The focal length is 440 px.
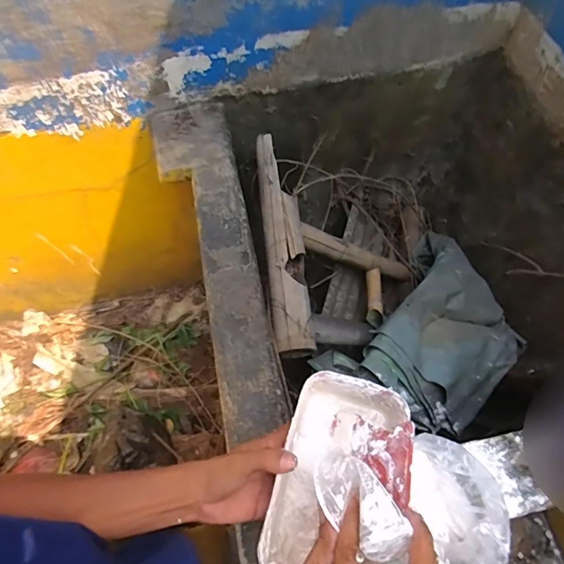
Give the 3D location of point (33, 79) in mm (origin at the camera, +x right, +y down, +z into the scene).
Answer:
(-458, -373, 813)

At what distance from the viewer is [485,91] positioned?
1036 mm

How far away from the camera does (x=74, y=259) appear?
1.32 meters

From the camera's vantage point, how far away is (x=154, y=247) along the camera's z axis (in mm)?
1328

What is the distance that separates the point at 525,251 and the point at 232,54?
768 mm

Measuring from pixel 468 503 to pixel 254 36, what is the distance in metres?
0.84

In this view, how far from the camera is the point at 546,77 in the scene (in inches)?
33.53

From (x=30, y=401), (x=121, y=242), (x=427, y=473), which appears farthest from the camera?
(x=30, y=401)

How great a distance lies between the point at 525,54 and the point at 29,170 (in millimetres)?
1096

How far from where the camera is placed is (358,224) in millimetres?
1313

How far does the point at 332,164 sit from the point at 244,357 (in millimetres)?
676

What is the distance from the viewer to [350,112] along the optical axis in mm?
1035

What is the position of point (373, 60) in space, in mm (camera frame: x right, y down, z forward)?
(192, -461, 919)

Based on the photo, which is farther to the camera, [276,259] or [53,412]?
[53,412]

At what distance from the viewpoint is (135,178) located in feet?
3.54

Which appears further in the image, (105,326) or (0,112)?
(105,326)

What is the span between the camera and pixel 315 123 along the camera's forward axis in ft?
3.41

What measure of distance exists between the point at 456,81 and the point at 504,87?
106mm

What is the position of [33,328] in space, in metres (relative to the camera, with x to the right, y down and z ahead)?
(-0.856, 0.160, 1.517)

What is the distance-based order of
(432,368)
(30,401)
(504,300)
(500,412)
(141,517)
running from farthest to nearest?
(30,401)
(504,300)
(500,412)
(432,368)
(141,517)

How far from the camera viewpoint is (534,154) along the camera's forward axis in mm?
925

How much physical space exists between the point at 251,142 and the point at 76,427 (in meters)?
1.04

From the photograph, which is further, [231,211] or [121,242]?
[121,242]
